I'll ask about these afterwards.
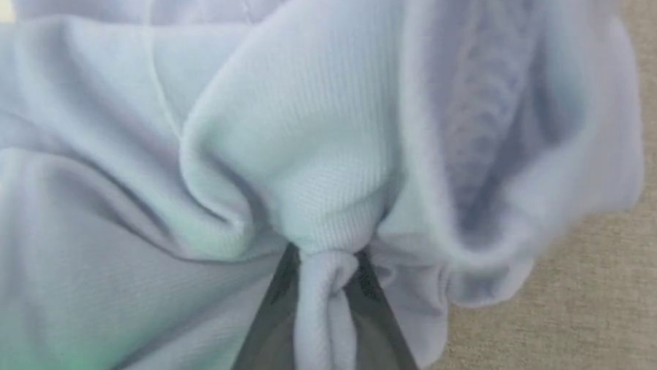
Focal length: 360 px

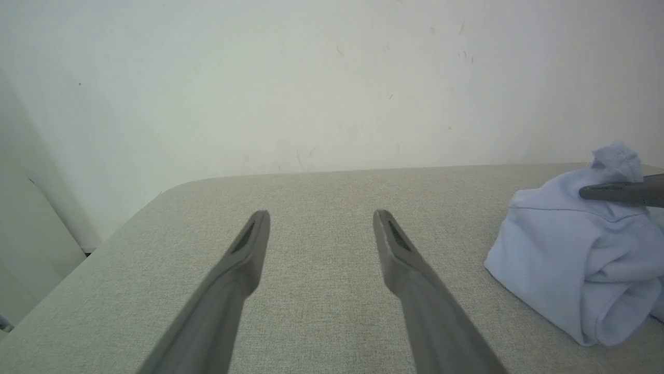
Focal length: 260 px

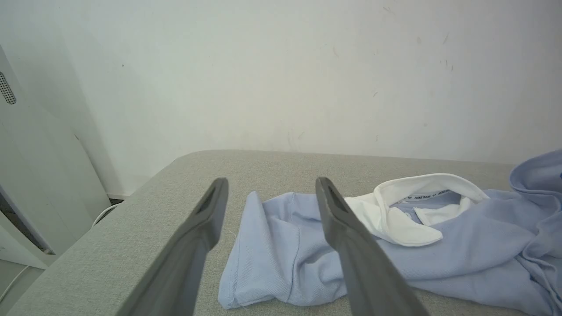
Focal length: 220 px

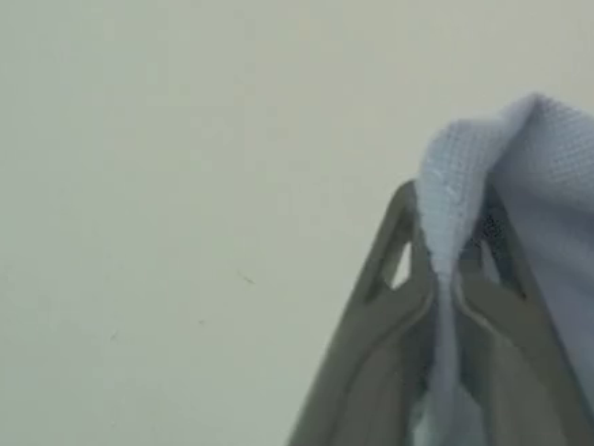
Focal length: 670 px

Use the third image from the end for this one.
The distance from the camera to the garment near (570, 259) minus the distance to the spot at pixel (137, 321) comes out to -4.8 centimeters.
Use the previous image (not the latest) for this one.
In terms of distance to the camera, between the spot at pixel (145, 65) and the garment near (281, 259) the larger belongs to the spot at pixel (145, 65).
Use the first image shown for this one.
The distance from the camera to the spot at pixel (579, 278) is 12.2 centimeters.
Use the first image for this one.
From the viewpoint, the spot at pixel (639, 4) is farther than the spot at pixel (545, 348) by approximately 2.6 centimeters.
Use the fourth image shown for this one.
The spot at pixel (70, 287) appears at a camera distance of 41.0 centimeters.
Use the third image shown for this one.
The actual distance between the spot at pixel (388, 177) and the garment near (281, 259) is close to 27.2 centimeters.
